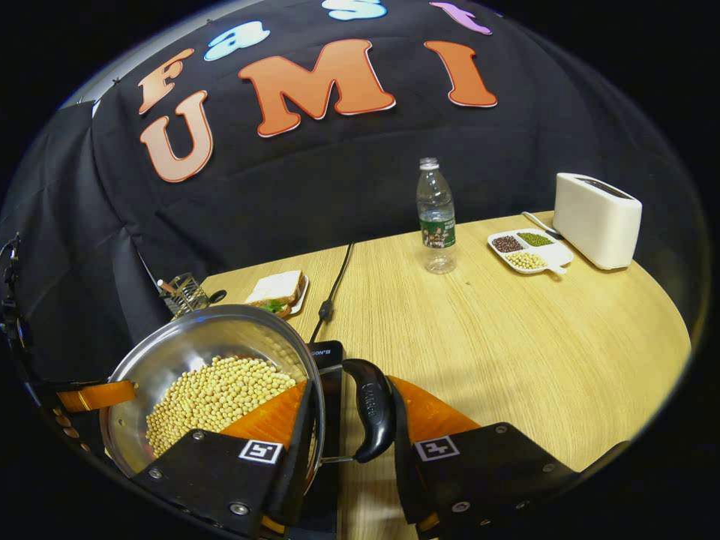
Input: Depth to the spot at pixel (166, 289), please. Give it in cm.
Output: 34.4 cm
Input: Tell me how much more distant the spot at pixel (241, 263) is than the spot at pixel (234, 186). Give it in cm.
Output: 15.3 cm
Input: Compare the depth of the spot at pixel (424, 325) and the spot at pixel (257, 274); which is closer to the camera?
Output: the spot at pixel (424, 325)
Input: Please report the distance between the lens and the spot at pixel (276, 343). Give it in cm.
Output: 17.7 cm
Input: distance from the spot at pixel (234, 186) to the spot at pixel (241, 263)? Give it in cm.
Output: 28.7 cm
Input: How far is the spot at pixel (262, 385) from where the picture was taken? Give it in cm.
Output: 17.6 cm
